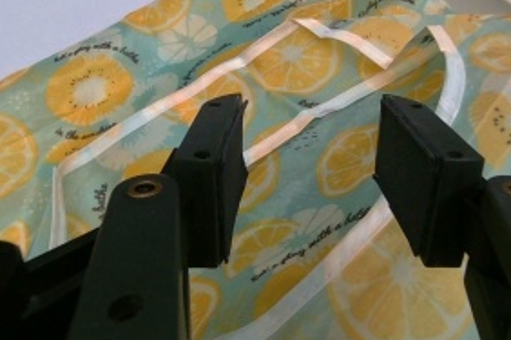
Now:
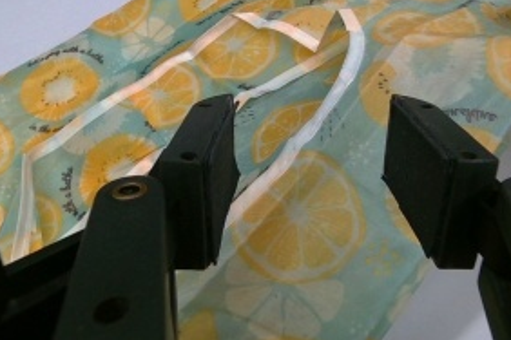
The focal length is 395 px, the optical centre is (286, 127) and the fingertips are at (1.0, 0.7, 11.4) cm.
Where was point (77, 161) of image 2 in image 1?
[112, 178]
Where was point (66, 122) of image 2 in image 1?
[97, 129]
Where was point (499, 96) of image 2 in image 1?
out of view
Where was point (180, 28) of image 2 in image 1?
[223, 28]
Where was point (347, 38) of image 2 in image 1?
[433, 59]
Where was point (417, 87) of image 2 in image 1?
out of view
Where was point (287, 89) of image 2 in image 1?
[352, 109]
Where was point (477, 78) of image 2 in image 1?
out of view
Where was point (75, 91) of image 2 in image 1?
[106, 93]
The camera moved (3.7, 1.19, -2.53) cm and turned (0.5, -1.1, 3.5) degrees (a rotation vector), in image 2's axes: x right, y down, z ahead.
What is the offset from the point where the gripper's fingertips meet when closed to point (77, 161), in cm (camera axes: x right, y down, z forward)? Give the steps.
Same point in image 1: (112, 178)
Lens distortion: small
With the camera's turn undone = (112, 178) rotated by (-0.5, 1.1, -3.5) degrees = (124, 191)
Disparity in x = 124 - 77 = 47 px
Pixels from centre = 124 - 286 = -162 px
Depth = (focal length * move right - pixels from centre * move ahead) / disparity = (395 * 3.7 - (-162) * (-2.53)) / 47 = (1461.5 - 409.86) / 47 = 1051.64 / 47 = 22.4 cm
Right of the camera = (x - centre x) * depth / focal length = (77 - 286) * 22.4 / 395 = -11.9 cm
Down from the camera = (y - centre y) * depth / focal length = (161 - 127) * 22.4 / 395 = 1.9 cm
Offset = (right, down, depth) - fingertips = (-11.9, 1.9, 22.4) - (1.0, 0.7, 11.4) = (-12.9, 1.2, 11.0) cm
Is that point where the fingertips would close? no
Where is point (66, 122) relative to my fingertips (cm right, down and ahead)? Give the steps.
Same point in image 1: (97, 129)
Lens distortion: small
With the camera's turn undone = (97, 129) rotated by (-0.5, 1.1, -3.5) degrees = (107, 144)
Disparity in x = 107 - 66 = 41 px
Pixels from centre = 107 - 286 = -179 px
Depth = (focal length * move right - pixels from centre * move ahead) / disparity = (395 * 3.7 - (-179) * (-2.53)) / 41 = (1461.5 - 452.87) / 41 = 1008.63 / 41 = 24.6 cm
Right of the camera = (x - centre x) * depth / focal length = (66 - 286) * 24.6 / 395 = -13.7 cm
Down from the camera = (y - centre y) * depth / focal length = (122 - 127) * 24.6 / 395 = -0.3 cm
Offset = (right, down, depth) - fingertips = (-13.7, -0.3, 24.6) - (1.0, 0.7, 11.4) = (-14.7, -1.0, 13.2) cm
Is that point where the fingertips would close? no
